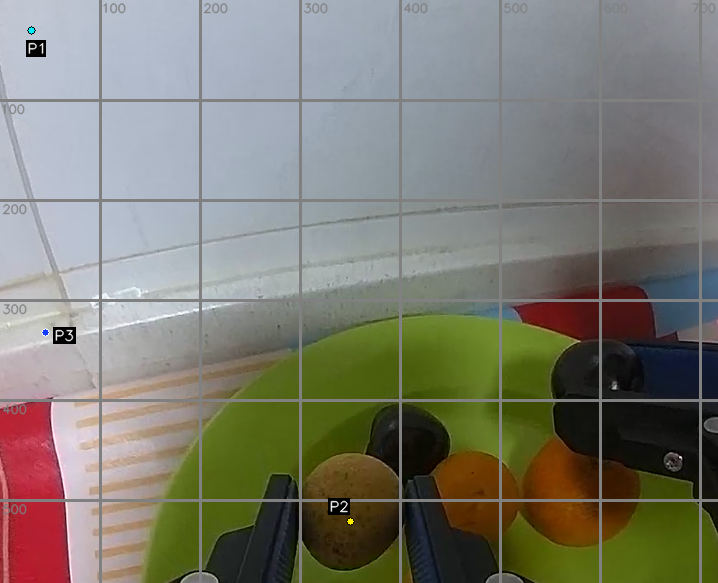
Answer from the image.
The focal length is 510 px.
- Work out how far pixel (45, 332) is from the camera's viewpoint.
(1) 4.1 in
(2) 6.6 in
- (2)
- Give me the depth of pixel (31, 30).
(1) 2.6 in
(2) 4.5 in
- (2)
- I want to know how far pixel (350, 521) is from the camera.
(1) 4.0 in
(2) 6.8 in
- (1)
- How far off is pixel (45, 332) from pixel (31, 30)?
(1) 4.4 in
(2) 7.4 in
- (1)
